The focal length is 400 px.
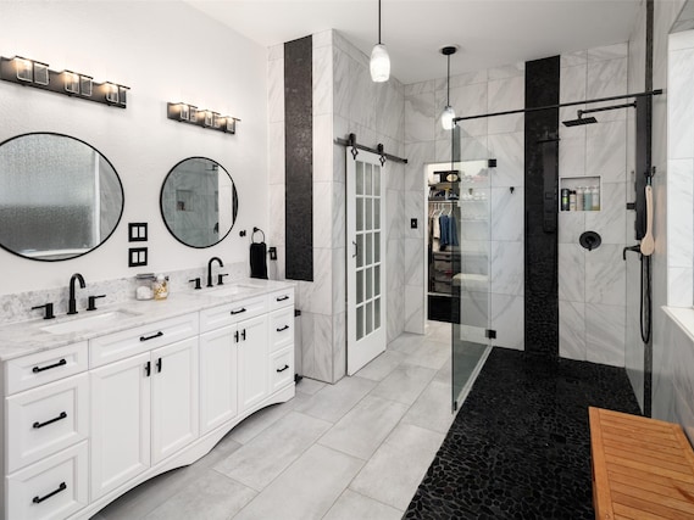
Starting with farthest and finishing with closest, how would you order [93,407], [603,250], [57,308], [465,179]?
[603,250] → [465,179] → [57,308] → [93,407]

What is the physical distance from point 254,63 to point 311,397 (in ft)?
9.73

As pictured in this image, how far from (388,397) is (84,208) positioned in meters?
2.57

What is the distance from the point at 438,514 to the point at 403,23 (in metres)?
3.54

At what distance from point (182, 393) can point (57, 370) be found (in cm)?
72

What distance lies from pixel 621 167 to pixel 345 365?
3.24 meters

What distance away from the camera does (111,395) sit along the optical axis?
196 centimetres

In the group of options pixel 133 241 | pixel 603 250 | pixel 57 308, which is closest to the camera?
pixel 57 308

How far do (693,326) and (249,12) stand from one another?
3430mm

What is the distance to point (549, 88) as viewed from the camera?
420cm

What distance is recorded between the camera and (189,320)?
2.37m

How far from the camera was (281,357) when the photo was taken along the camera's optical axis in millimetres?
3153

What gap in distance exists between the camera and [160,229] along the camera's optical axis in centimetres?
285

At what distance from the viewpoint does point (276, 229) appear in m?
3.80

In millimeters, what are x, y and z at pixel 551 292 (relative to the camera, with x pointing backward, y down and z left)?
(-4241, 344, -2138)

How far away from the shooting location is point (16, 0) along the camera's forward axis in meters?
2.07

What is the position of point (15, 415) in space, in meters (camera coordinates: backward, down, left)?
(-1.61, 0.63, 1.34)

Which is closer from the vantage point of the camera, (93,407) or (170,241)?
(93,407)

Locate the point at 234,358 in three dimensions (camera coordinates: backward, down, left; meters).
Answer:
(-2.69, 0.66, 0.75)

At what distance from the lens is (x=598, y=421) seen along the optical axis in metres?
1.84

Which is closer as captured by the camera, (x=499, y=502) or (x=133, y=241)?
(x=499, y=502)

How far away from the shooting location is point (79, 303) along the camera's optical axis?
2.35m

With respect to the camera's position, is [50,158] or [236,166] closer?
[50,158]
